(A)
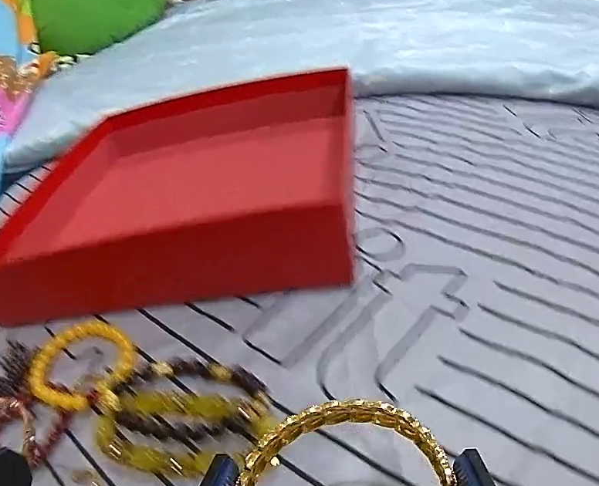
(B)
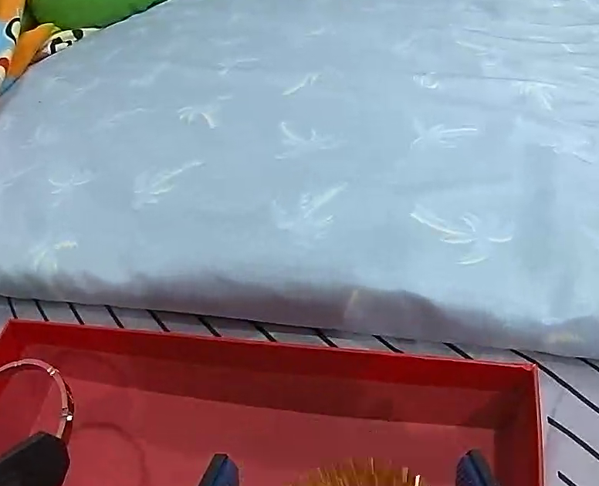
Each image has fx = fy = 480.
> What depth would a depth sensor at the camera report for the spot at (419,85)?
Estimated at 341 mm.
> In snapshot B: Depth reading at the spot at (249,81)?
The spot at (249,81) sits about 384 mm away.
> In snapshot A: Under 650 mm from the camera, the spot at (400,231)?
Yes.
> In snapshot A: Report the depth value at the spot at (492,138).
Somewhere near 352 mm.
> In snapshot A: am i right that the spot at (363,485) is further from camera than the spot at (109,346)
No.
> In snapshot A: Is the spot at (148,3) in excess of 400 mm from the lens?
Yes.
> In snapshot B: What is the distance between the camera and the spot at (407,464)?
Approximately 171 mm.
